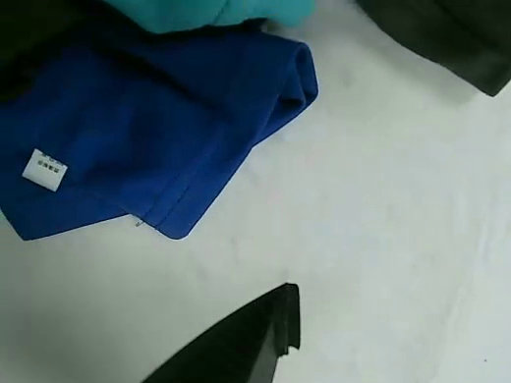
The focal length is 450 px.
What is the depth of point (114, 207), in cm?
20.2
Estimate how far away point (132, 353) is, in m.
0.234
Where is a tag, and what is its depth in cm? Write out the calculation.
Position in the image: (44, 171)
Edges: (29, 162), (61, 178)
Size in the image = √((61 − 29)² + (178 − 162)²) = 36 px
Physical size ≈ 1.5 cm
Distance from the camera = focal length × physical size ÷ size in the image = 450 × 1.5 ÷ 36 = 18.8 cm
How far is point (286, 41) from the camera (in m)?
0.166
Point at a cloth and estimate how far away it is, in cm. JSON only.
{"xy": [151, 120], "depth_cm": 18.6}
